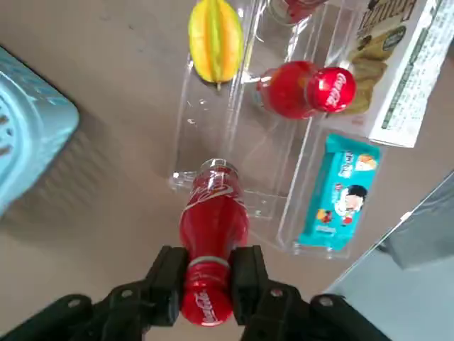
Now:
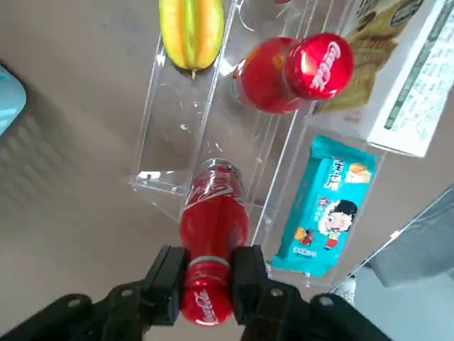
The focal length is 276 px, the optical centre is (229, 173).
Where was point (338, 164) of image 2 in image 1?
[349, 156]
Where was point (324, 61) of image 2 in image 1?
[335, 86]
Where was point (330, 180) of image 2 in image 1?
[343, 169]
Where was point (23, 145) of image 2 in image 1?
[77, 156]
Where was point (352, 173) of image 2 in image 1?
[361, 162]
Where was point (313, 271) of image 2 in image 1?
[333, 245]
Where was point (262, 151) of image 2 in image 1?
[283, 149]
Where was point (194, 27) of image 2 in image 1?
[219, 48]
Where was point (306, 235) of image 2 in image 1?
[326, 215]
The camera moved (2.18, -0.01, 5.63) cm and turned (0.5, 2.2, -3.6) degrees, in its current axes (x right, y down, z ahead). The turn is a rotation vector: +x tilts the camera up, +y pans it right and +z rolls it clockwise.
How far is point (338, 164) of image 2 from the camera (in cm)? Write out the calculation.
Same point in image 1: (349, 156)
Lens distortion: small
Corrected for the turn = (349, 156) rotated by (-0.5, -2.2, 3.6) degrees = (337, 166)
Parallax in y = 166 - 164 = 2 px, too small to triangulate
Depth by eye ≈ 21.1 cm
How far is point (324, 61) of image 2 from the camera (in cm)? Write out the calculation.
Same point in image 1: (335, 86)
Lens distortion: small
Corrected for the turn = (335, 86) rotated by (-0.5, -2.2, 3.6) degrees = (328, 96)
Parallax in y = 96 - 61 = 35 px
Pixels from centre = 96 - 173 = -77 px
Depth = (focal length × move down - pixels from centre × move ahead) / parallax = (276 × (-0.01) - (-77) × 5.63) / 35 = (-2.76 - (-433.51)) / 35 = 430.75 / 35 = 12.3 cm
